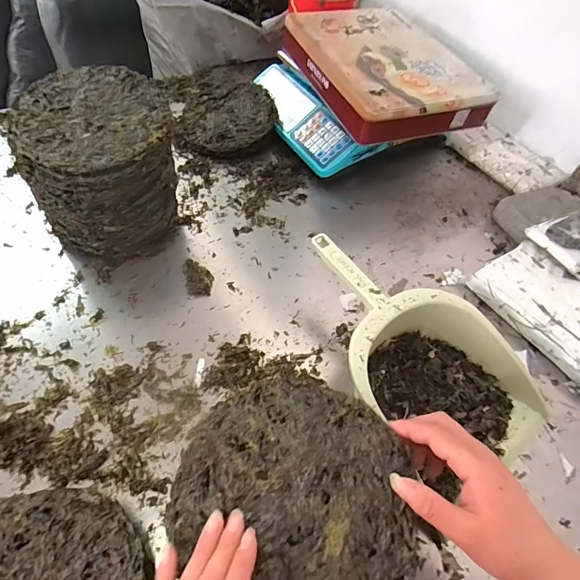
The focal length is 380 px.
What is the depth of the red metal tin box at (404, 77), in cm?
74.5
